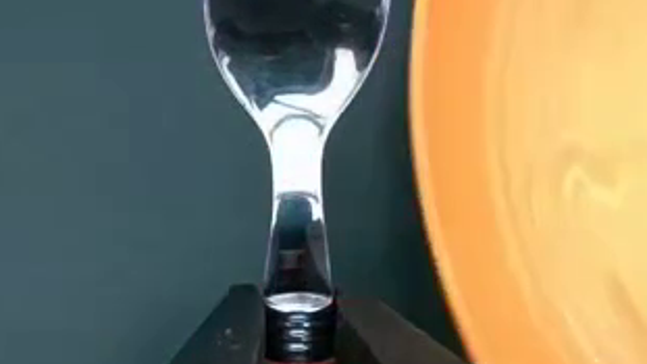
Operator: distance from camera to the surface at [616, 177] (centimeters)?
Robot: 15.9 centimeters
Operator: Answer this for the image: the surface at [246, 238] closer to the camera than the surface at [333, 352]?
Robot: no
Operator: closest to cam between the surface at [283, 304] and the surface at [119, 163]?
Robot: the surface at [283, 304]
Operator: Which of the surface at [306, 163] and the surface at [335, 215] is at the greater distance from the camera?
Robot: the surface at [335, 215]
Operator: Can you estimate how far the surface at [246, 238] is from the surface at [306, 163] (centimeters)?
Robot: 7.9 centimeters
